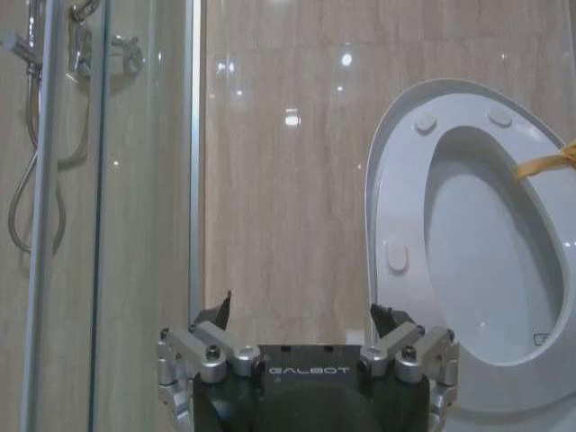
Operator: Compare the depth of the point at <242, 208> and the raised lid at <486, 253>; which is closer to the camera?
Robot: raised lid at <486, 253>
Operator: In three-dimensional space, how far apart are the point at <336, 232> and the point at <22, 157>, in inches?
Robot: 36
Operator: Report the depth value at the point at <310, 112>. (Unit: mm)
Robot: 862
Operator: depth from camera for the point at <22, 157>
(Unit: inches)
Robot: 33
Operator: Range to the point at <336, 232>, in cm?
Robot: 80
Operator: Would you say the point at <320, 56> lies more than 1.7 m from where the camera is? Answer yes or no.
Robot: No
